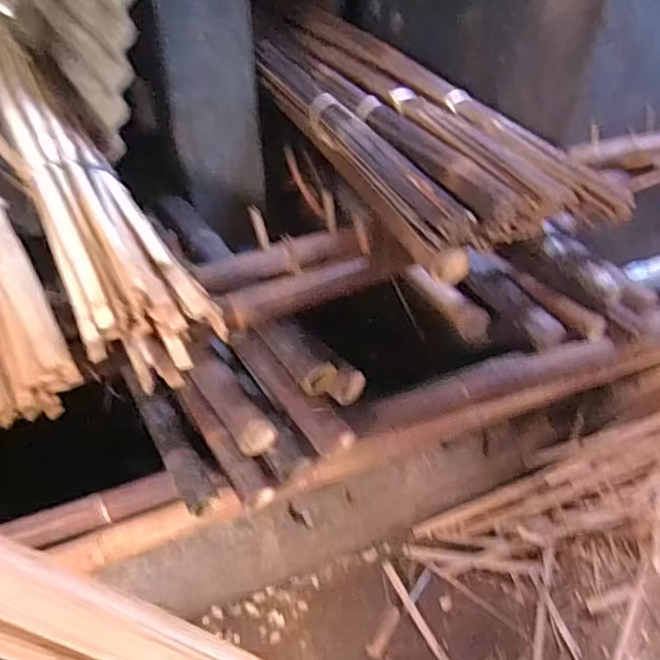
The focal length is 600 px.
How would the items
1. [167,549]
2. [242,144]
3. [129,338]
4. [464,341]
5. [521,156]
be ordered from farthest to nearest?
[464,341] → [242,144] → [167,549] → [521,156] → [129,338]

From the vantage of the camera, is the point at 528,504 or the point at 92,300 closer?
the point at 92,300

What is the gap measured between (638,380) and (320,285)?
1053mm

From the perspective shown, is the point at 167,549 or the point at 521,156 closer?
the point at 521,156

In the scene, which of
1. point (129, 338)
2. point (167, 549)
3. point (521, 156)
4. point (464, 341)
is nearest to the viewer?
point (129, 338)

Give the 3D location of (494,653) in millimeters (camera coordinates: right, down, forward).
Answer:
(410, 810, 1436)

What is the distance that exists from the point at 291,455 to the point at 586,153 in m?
0.89

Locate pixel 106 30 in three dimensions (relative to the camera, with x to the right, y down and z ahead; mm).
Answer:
(-442, -597, 1247)

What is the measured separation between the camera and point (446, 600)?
4.986 ft

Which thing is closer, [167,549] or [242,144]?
[167,549]

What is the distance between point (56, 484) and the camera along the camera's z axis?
1.60m

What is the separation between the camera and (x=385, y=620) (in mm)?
1493

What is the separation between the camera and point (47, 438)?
1.59 m

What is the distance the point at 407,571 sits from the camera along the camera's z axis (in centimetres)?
157.5

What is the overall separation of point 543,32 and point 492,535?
133.8 cm

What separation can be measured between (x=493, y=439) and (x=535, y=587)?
0.41 meters

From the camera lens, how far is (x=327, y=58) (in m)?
1.46

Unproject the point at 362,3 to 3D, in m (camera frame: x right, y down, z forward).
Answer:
(0.104, -1.016, 1.882)

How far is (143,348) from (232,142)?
76.5 cm

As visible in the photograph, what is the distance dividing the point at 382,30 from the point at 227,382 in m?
1.29

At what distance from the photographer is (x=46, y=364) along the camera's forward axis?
0.81m

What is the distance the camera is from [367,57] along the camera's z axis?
145.7cm

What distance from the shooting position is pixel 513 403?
149.1 cm
